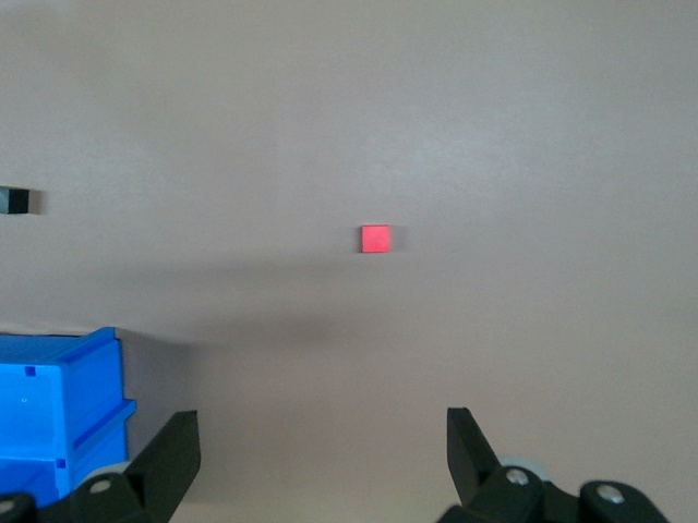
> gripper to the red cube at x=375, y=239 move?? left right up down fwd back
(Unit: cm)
right by 4.6, up by 4.5 and forward by 40.6
